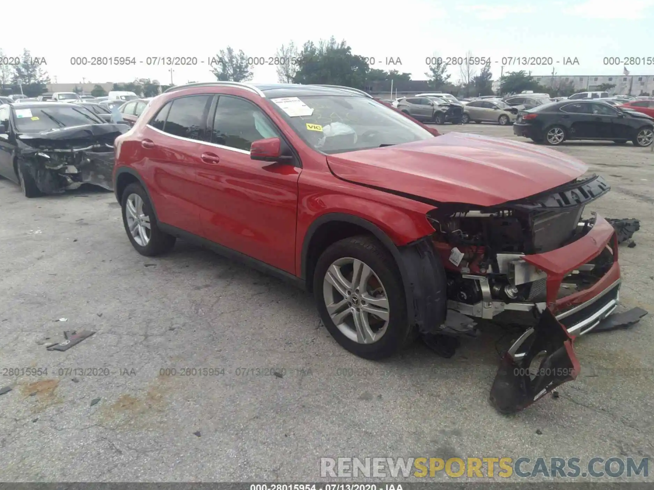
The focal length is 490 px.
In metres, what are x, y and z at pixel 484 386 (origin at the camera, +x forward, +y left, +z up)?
(3.01, -0.96, -0.86)

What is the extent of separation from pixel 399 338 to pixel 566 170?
5.13 ft

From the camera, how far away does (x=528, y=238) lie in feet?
9.35

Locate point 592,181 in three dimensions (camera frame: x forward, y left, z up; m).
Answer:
(3.34, -1.80, 0.43)

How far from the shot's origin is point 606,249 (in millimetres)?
3405

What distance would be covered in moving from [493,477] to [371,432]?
2.08 ft

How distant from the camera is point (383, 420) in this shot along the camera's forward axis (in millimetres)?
2743

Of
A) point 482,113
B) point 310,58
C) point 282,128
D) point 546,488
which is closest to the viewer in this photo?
point 546,488

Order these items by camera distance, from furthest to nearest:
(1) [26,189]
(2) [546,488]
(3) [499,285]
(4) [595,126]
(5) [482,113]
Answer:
(5) [482,113] > (4) [595,126] > (1) [26,189] > (3) [499,285] > (2) [546,488]

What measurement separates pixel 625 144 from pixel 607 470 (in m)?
17.1

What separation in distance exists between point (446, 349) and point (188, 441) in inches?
67.4

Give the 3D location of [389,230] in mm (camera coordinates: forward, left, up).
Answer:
(2887, -365, 84)

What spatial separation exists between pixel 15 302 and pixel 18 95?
4810cm

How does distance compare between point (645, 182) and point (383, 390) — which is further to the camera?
point (645, 182)

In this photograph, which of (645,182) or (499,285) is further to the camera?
(645,182)

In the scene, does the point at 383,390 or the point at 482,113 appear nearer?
the point at 383,390

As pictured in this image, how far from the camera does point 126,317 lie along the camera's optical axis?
4049 millimetres

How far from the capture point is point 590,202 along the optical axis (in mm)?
3146

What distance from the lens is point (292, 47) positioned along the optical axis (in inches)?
2362

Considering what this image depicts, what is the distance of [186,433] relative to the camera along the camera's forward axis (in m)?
2.67

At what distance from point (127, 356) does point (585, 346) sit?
3.16m

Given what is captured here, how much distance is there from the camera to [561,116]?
15.8m

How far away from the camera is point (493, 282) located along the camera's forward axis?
2.91 m
